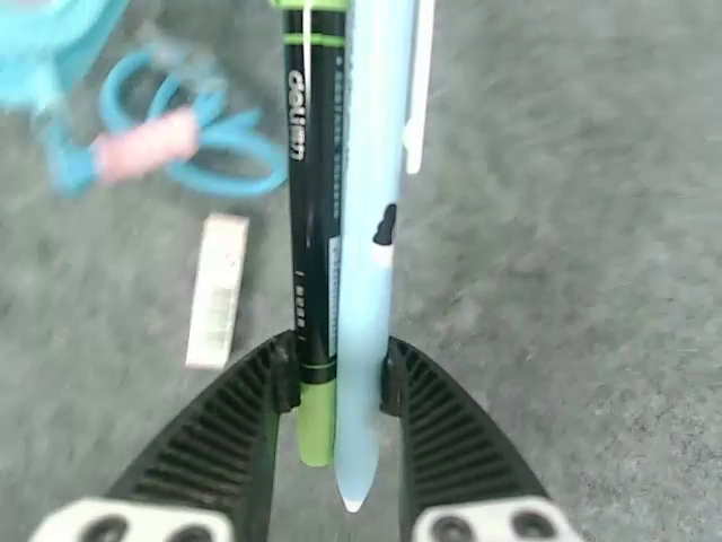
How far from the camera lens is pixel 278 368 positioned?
0.115 m

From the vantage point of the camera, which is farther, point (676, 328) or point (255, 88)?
point (676, 328)

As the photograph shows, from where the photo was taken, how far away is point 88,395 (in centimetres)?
21.4

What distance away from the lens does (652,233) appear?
25.2 centimetres

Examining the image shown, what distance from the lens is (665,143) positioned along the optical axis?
25.0 centimetres

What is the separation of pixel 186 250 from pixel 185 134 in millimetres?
61

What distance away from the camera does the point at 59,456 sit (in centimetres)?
21.4

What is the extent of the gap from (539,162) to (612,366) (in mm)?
107

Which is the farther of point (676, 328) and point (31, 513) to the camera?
point (676, 328)

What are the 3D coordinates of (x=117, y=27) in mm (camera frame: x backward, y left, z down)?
(-206, 103, -98)

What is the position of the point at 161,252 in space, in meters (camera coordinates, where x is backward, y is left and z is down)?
(-0.215, 0.089, -0.008)

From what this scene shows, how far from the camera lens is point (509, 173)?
23.8cm

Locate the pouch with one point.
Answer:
(44, 35)

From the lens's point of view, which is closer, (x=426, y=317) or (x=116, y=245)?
(x=116, y=245)

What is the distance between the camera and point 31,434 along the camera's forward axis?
21.1 centimetres

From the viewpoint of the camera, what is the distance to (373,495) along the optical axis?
0.777 feet

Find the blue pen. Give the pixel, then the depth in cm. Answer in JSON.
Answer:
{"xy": [368, 226], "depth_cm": 10.6}

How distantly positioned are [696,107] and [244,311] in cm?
23.9

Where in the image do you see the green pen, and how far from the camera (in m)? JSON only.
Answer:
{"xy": [313, 226], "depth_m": 0.106}

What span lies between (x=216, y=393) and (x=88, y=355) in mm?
140
